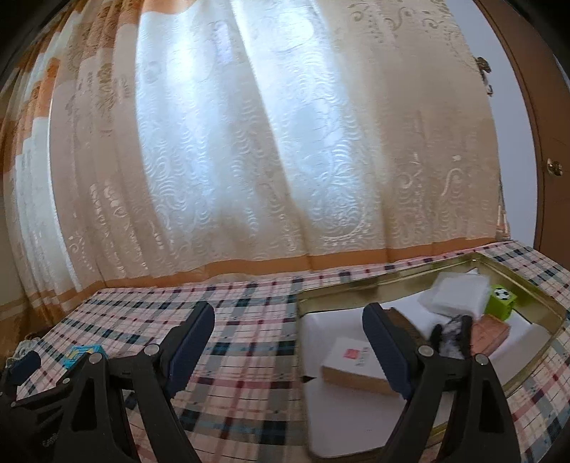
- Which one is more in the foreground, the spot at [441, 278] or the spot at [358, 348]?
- the spot at [358, 348]
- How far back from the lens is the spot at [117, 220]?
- 408 millimetres
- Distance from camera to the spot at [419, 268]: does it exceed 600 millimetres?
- no
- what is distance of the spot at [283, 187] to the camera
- 356 millimetres
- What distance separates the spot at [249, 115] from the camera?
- 303 millimetres
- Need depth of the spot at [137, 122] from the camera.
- 309 millimetres
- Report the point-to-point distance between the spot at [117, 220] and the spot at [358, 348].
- 548 millimetres
